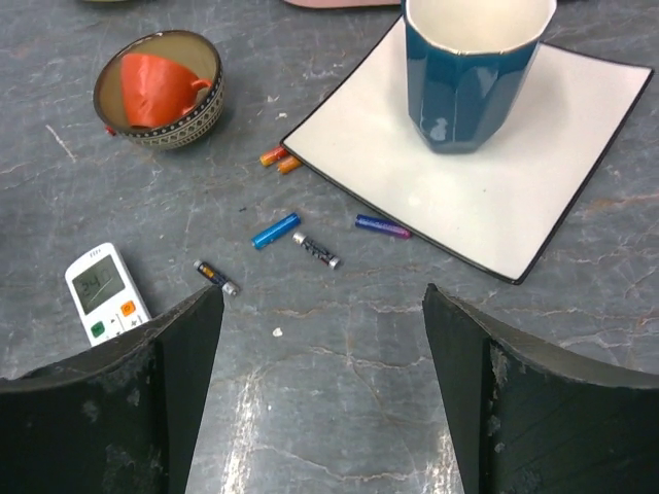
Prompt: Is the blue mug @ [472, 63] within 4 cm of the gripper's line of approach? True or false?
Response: False.

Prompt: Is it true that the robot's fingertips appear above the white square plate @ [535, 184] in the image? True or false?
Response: False.

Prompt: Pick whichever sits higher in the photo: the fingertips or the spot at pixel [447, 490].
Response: The fingertips.

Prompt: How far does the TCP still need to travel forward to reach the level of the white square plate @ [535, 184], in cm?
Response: 14.3

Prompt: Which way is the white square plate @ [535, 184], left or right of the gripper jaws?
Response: right

